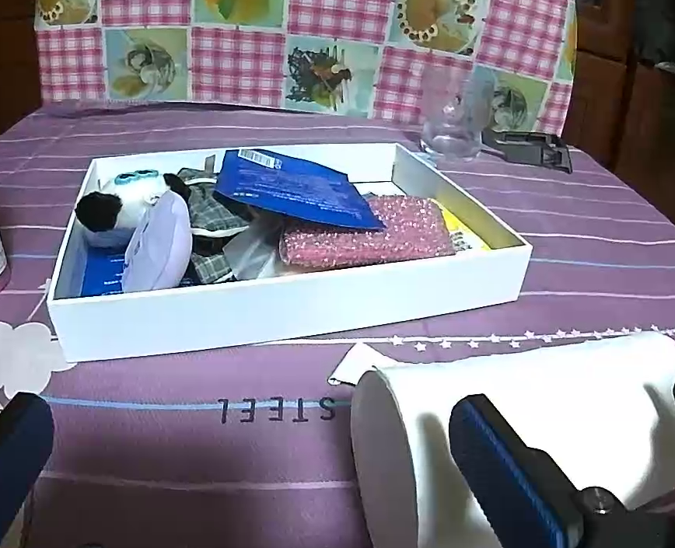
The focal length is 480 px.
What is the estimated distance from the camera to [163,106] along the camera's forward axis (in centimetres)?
59.4

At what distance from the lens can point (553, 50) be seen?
0.556 metres

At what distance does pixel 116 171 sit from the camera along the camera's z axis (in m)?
0.348

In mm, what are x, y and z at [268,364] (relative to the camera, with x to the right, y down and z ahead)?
(-33, 44, 228)

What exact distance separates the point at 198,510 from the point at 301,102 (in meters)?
0.554

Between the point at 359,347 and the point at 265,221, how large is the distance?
95 millimetres

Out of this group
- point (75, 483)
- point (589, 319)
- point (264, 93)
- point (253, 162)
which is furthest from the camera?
point (264, 93)

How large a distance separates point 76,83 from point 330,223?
52.0cm

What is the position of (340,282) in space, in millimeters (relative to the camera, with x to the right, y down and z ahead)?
(2, 4, 233)

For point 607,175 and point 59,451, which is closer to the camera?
point 59,451

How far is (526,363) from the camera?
0.515 ft

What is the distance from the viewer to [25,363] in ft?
0.662

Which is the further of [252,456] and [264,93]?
[264,93]

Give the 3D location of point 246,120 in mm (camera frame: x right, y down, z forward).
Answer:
(-110, -193, 571)

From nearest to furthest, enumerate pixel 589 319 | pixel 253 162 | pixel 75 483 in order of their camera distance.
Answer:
pixel 75 483
pixel 589 319
pixel 253 162

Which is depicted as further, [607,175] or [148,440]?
[607,175]

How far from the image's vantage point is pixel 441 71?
0.478 meters

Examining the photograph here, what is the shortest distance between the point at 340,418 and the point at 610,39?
2.273ft

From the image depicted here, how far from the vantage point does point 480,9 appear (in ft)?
1.695

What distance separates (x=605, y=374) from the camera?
15.0 centimetres

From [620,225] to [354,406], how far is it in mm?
383

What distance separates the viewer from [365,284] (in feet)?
0.786

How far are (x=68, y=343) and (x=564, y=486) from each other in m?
0.213
